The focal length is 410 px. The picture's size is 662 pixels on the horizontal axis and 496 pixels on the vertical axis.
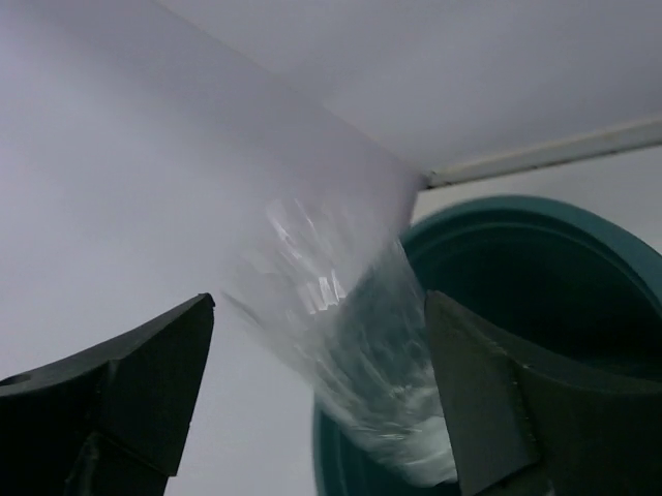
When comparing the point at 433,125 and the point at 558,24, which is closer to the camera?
the point at 558,24

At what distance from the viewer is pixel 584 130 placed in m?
0.477

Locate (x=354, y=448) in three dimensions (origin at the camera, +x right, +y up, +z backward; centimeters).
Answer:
(1.5, -13.6, -28.0)

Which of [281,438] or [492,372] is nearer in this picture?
[492,372]

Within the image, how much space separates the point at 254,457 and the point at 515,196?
1.575 feet

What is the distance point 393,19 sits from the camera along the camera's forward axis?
0.405 metres

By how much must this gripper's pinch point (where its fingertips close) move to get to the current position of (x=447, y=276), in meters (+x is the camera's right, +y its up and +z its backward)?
(0.087, 0.001, -0.144)

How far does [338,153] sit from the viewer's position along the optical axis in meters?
0.616

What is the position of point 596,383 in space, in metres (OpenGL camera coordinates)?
(0.044, -0.022, -0.067)

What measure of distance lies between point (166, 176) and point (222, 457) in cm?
35.6

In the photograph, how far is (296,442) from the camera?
0.567m

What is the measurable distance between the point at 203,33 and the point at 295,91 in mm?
137

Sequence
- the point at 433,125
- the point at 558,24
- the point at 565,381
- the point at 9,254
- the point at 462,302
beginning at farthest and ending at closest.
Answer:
the point at 433,125
the point at 9,254
the point at 558,24
the point at 462,302
the point at 565,381

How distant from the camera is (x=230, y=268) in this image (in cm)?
52.3

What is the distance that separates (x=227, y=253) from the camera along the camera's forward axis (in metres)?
0.522

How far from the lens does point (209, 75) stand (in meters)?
0.514

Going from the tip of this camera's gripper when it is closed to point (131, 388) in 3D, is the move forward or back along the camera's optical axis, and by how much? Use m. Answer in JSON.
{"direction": "back", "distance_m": 0.058}

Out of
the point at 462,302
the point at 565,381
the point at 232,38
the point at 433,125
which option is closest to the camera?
the point at 565,381

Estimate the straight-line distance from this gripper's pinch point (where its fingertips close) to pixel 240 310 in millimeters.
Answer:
402

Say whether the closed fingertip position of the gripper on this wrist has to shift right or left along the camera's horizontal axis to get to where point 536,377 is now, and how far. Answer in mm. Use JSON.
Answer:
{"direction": "right", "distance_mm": 41}

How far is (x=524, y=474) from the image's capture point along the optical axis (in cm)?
7.5

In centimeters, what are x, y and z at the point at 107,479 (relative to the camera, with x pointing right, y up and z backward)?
(-4.6, -4.6, -8.1)

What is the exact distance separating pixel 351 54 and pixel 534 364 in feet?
1.525

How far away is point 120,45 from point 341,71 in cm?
25.8

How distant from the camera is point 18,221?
408mm

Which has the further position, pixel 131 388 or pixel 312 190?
pixel 312 190

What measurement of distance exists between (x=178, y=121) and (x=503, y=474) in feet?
1.671
